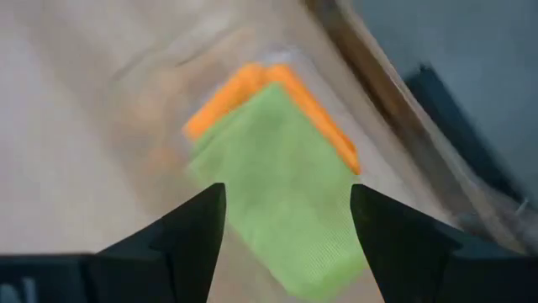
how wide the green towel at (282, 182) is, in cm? 10 cm
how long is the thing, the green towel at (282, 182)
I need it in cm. 16 cm
